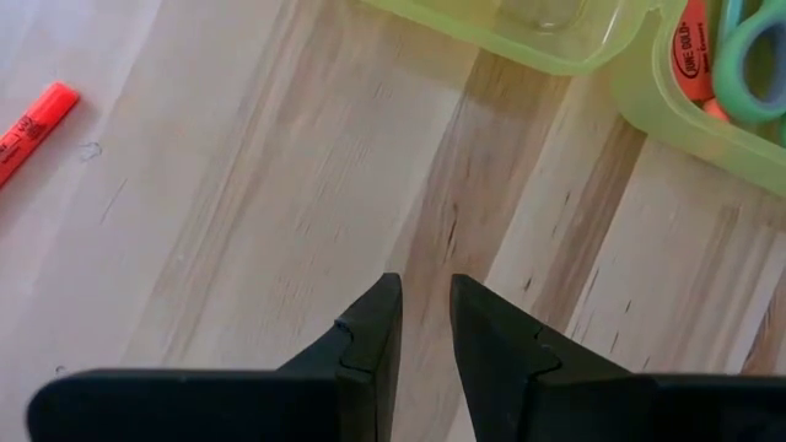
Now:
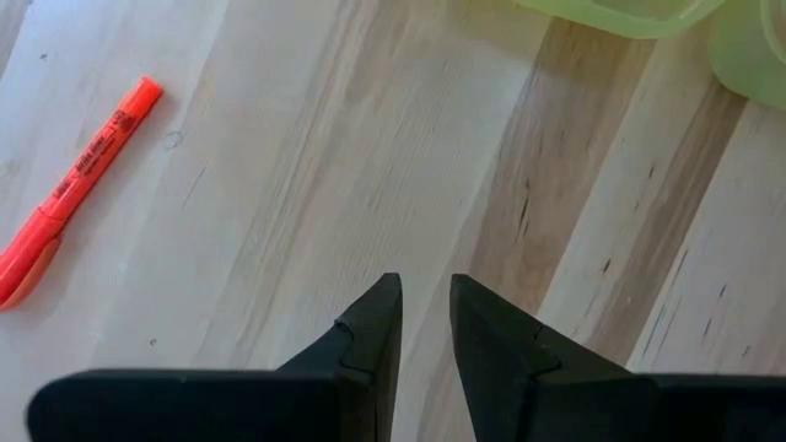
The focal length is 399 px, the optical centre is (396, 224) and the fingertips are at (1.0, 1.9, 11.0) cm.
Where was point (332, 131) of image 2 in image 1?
[263, 150]
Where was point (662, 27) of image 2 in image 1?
[575, 66]
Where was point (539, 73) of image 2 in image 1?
[468, 101]
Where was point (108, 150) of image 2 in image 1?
[12, 158]
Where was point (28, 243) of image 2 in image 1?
out of view
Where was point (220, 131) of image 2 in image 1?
[143, 145]
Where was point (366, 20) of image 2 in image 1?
[301, 40]
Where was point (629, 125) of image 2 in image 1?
[548, 154]
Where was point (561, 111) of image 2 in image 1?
[487, 138]
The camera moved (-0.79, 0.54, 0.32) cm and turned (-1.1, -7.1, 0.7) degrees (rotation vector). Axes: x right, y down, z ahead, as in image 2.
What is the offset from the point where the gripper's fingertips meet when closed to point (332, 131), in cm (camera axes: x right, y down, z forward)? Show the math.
Same point in image 1: (263, 150)
Lens distortion: small
With the camera's turn undone = (263, 150) rotated by (1.1, 7.1, -0.7) degrees = (315, 146)
Shift in x = 315 - 332 = -17 px
Pixels from centre = 315 - 396 = -81 px
Depth = (focal length * move right - pixels from centre * move ahead) / shift = (399 * (-0.79) - (-81) * 0.32) / (-17) = (-315.21 - (-25.92)) / (-17) = -289.29 / (-17) = 17.0 cm
Right of the camera = (x - centre x) * depth / focal length = (332 - 396) * 17.0 / 399 = -2.7 cm
Down from the camera = (y - centre y) * depth / focal length = (131 - 224) * 17.0 / 399 = -4.0 cm
From the fingertips = (right, down, depth) - fingertips = (-2.7, -4.0, 17.0) - (1.0, 1.9, 11.0) = (-3.7, -5.9, 6.0) cm
Is that point where the fingertips would close? no
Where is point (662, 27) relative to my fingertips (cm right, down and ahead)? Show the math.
Same point in image 1: (575, 66)
Lens distortion: small
With the camera's turn undone = (575, 66) rotated by (1.1, 7.1, -0.7) degrees = (638, 43)
Shift in x = 638 - 662 = -24 px
Pixels from centre = 638 - 396 = 242 px
Depth = (focal length * move right - pixels from centre * move ahead) / shift = (399 * (-0.79) - 242 * 0.32) / (-24) = (-315.21 - 77.44) / (-24) = -392.65 / (-24) = 16.4 cm
Right of the camera: about 11.1 cm
Down from the camera: about -8.3 cm
From the fingertips = (right, down, depth) - fingertips = (11.1, -8.3, 16.4) - (1.0, 1.9, 11.0) = (10.1, -10.2, 5.4) cm
Is that point where the fingertips would close? no
